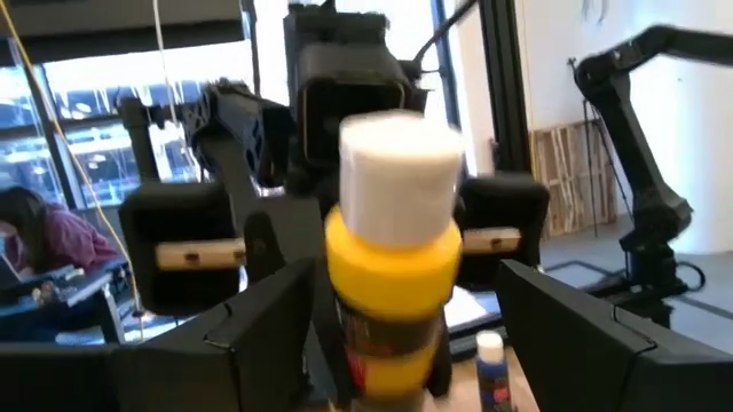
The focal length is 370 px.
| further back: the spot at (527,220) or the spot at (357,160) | the spot at (527,220) |
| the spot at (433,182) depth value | 7.3 cm |
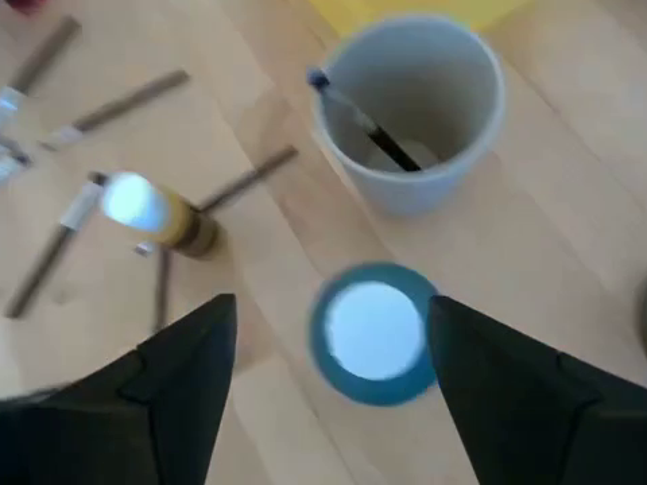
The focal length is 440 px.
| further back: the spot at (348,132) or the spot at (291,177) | the spot at (291,177) |
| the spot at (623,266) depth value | 26.6 cm |
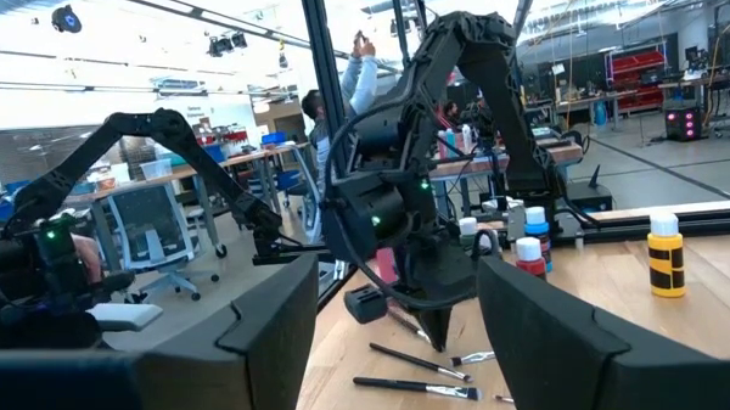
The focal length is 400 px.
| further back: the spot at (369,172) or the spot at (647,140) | the spot at (647,140) |
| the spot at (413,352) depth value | 46.7 cm |
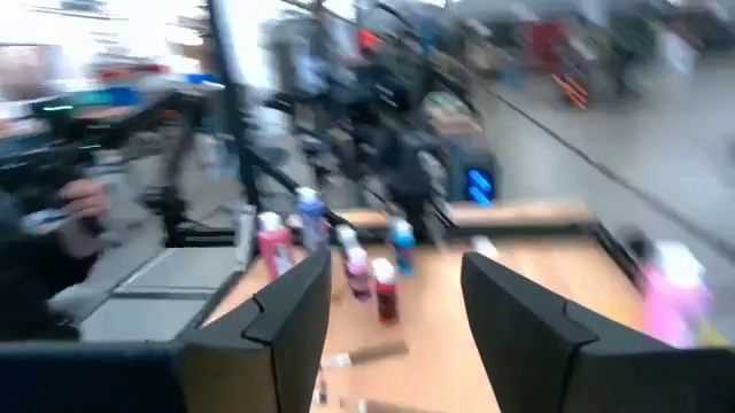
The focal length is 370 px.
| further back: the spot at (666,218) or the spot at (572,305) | the spot at (666,218) |
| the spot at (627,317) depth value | 53.5 cm |
